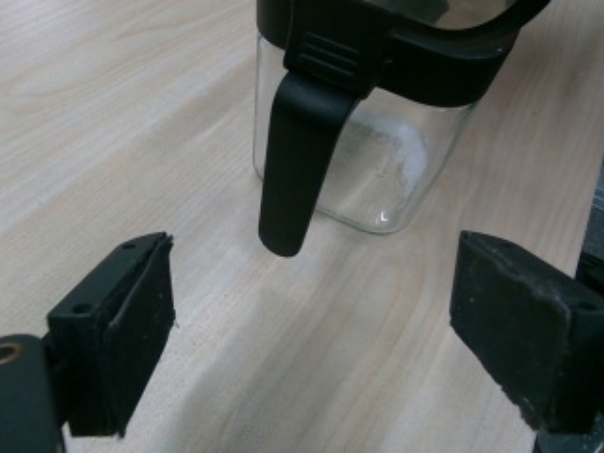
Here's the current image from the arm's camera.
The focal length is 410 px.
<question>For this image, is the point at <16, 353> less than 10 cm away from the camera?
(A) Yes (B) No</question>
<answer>(A) Yes</answer>
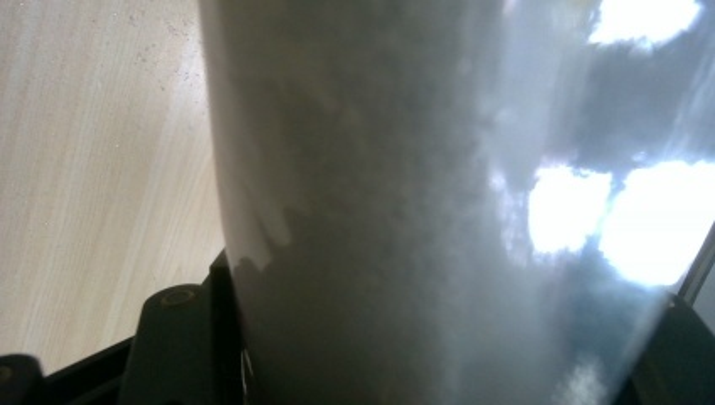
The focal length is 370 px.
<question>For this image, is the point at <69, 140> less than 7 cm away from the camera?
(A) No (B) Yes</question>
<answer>(A) No</answer>
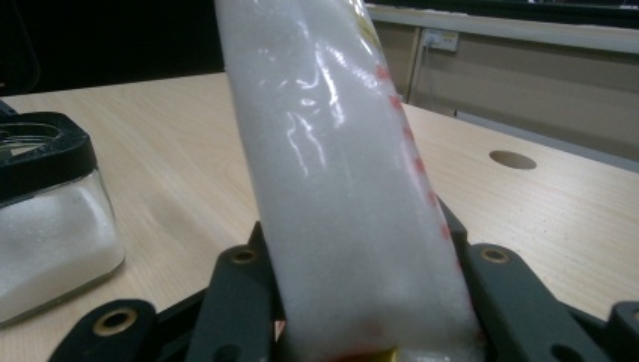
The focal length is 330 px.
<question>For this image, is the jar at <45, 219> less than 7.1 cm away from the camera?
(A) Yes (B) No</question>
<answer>(B) No</answer>
